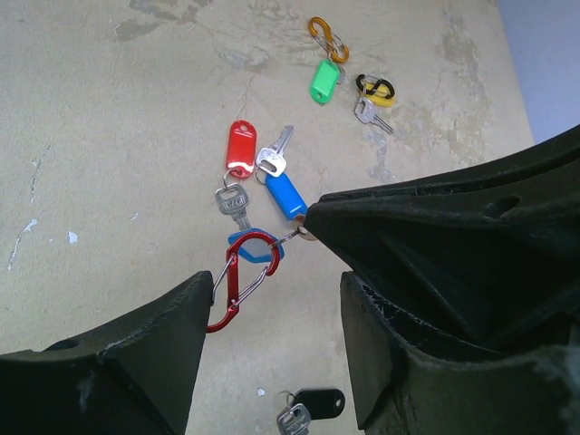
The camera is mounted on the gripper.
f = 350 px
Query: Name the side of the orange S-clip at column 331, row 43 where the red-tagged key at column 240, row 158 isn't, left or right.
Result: Right.
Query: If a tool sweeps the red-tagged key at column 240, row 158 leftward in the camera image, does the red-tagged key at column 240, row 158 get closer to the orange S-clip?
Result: No.
